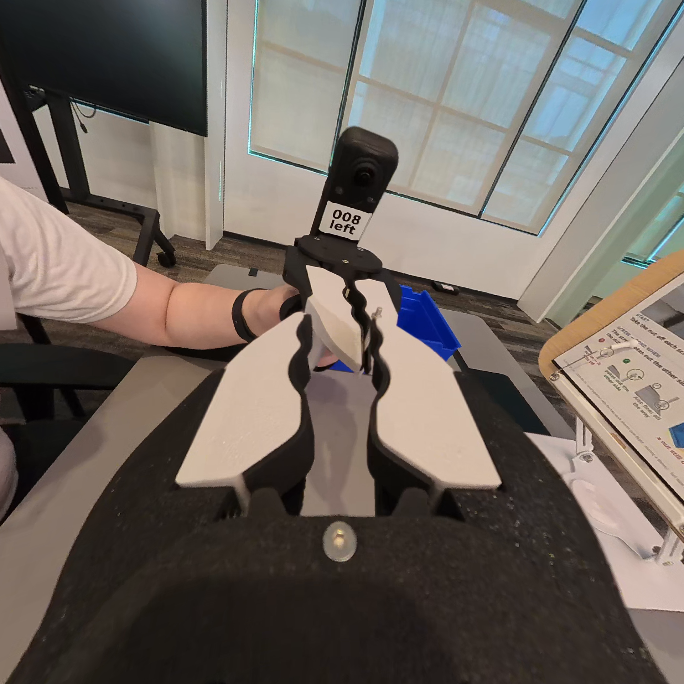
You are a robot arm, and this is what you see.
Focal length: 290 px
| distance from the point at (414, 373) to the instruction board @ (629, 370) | 41.0 cm |
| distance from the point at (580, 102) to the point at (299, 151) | 243.3 cm |
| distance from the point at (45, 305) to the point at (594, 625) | 45.9 cm |
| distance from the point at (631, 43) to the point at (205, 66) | 325.3 cm |
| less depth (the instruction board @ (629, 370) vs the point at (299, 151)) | The instruction board @ (629, 370) |
